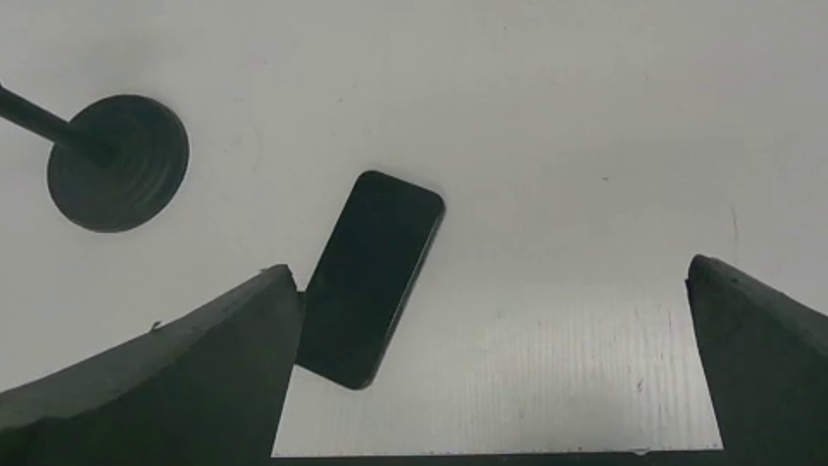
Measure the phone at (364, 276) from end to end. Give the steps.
True span: about 14.4 cm
Endpoints: (322, 375), (405, 181)
Span in pixels = sqrt((405 - 322)^2 + (375 - 181)^2) = 211 px
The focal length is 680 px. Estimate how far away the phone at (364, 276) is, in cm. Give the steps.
Depth = focal length * true span / span in pixels = 680 * 14.4 / 211 = 46.4 cm
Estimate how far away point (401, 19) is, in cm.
53.1
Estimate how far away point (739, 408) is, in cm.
11.6
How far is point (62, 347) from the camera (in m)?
0.487
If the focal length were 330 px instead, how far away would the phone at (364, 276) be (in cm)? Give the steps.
Depth = focal length * true span / span in pixels = 330 * 14.4 / 211 = 22.5 cm
